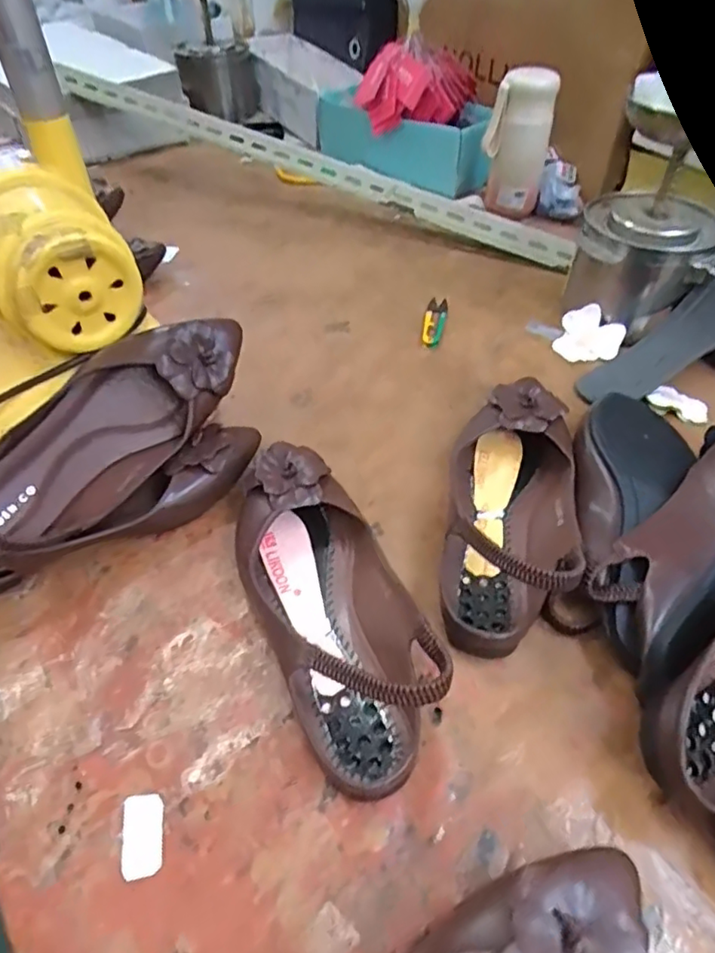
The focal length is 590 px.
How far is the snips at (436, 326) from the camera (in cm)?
67.4
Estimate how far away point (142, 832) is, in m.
0.327
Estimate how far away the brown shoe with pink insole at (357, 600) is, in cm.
40.2
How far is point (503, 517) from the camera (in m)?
0.414
